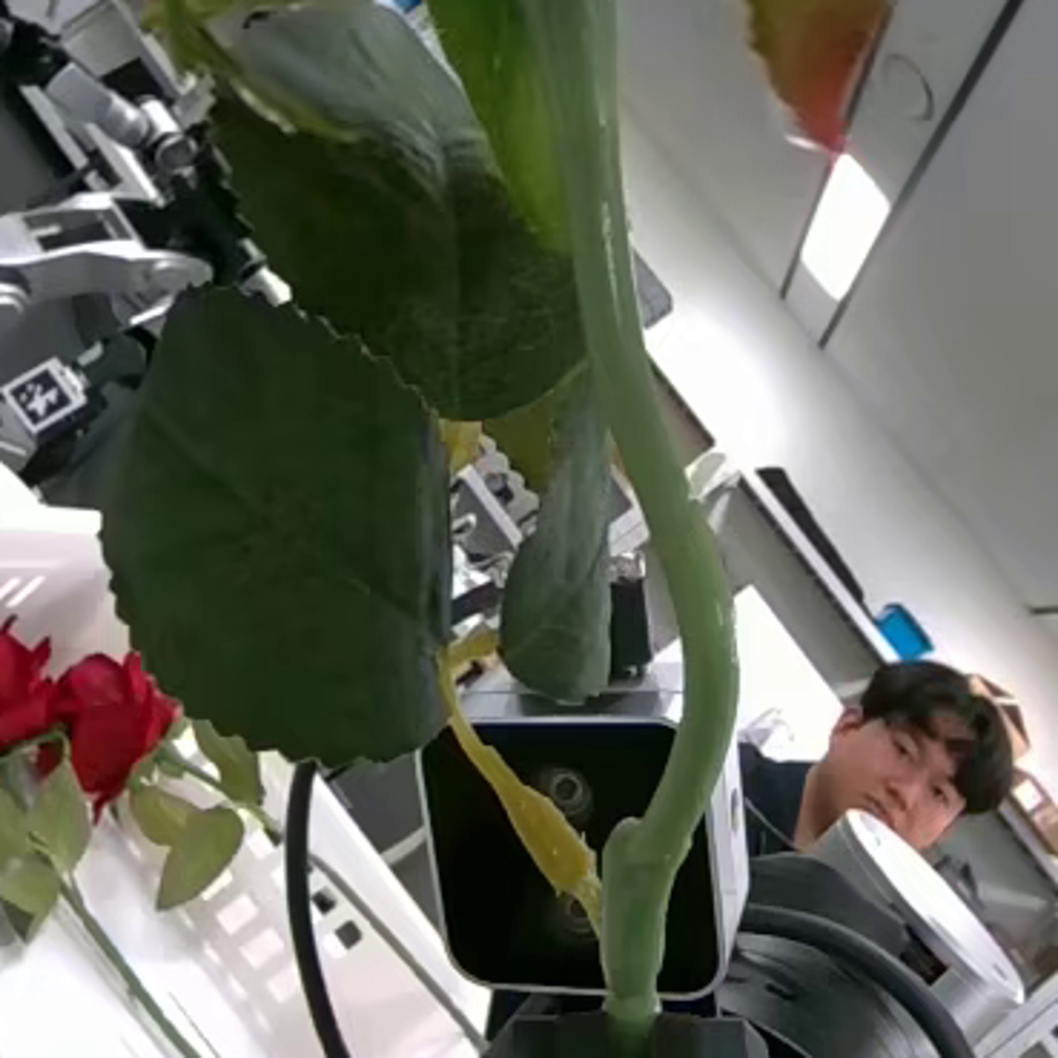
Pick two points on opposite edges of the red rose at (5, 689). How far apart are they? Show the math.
True size: about 5.6 cm
Opposite edges: (5, 632), (5, 749)
Size in the image = 749 - 632 = 117 px
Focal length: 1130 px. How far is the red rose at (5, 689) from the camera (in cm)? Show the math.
Distance from the camera = focal length * true size / size in the image = 1130 * 5.6 / 117 = 54.1 cm
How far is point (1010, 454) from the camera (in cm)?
506.4
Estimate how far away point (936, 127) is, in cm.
387.8
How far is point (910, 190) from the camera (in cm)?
433.6
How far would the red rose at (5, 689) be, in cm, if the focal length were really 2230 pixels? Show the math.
Distance from the camera = focal length * true size / size in the image = 2230 * 5.6 / 117 = 106.7 cm
